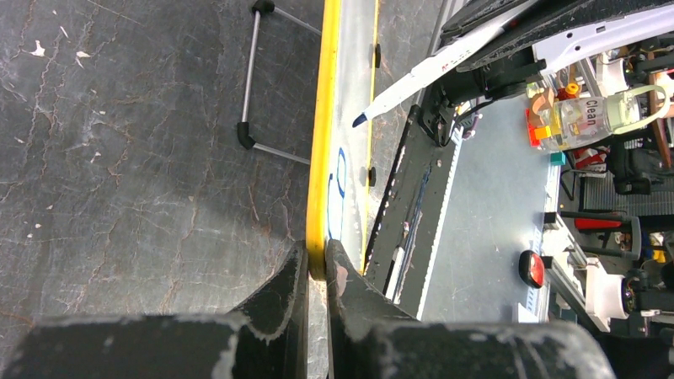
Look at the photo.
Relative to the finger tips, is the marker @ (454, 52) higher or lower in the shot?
In the shot, the marker @ (454, 52) appears higher than the finger tips.
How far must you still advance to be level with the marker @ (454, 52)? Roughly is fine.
7 centimeters ahead.
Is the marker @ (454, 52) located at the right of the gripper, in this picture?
Yes.
